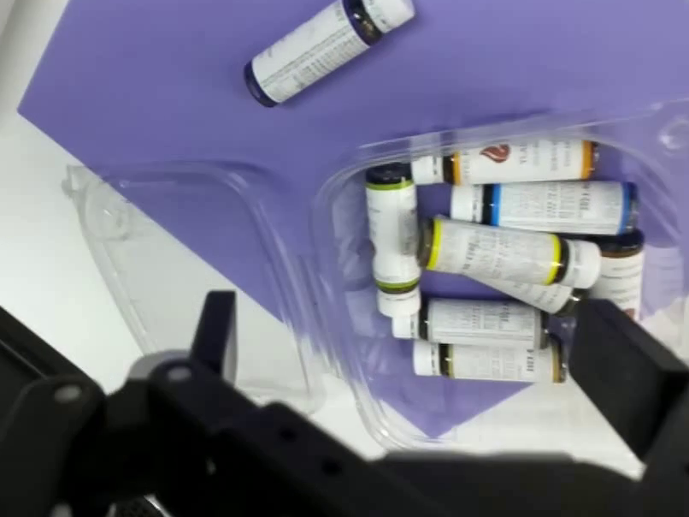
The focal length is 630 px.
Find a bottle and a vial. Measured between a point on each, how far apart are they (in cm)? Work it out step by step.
Bottle: pixel (578, 207), depth ≈ 27.7 cm
Vial: pixel (373, 10), depth ≈ 25.8 cm
Offset across the image ≈ 12.3 cm
Depth offset = 27.7 − 25.8 = 1.9 cm
Distance = √(offset across the image² + depth offset²) = √(12.3² + 1.9²) = 12.4 cm
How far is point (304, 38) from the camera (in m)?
0.272
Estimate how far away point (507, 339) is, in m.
0.327
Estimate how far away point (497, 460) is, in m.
0.098
